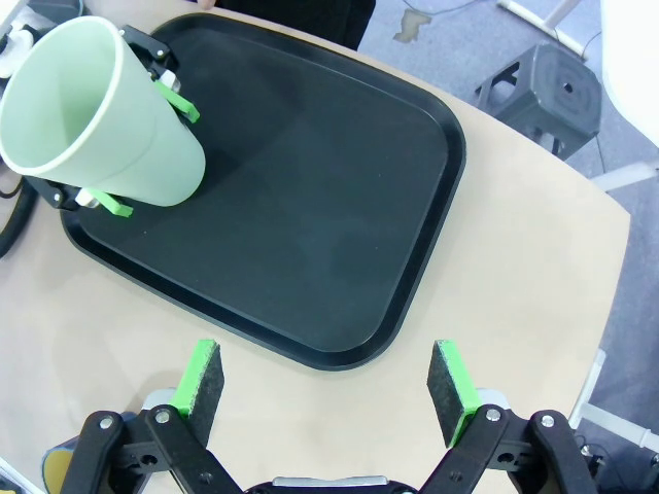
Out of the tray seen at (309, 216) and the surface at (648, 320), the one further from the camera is the surface at (648, 320).
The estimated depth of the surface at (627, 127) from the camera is 133 cm.
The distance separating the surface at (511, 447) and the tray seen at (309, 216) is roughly 26 cm.
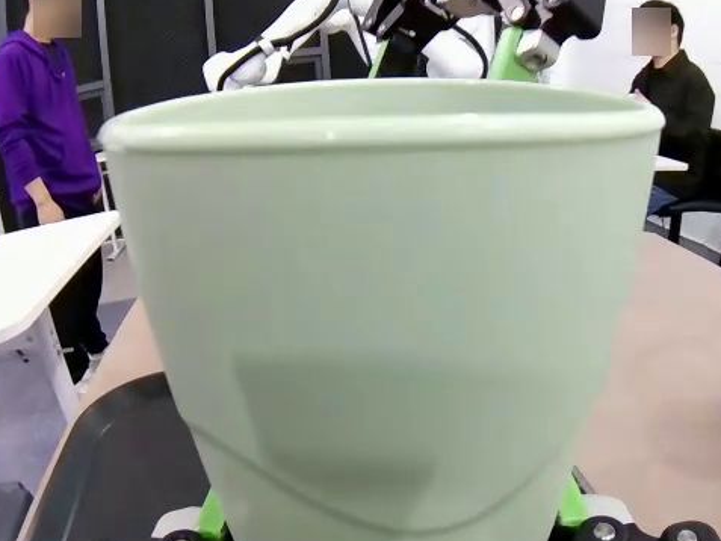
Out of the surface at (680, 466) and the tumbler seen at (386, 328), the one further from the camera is the surface at (680, 466).
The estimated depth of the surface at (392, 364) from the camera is 6 cm.
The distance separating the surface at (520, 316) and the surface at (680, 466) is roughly 25 cm.
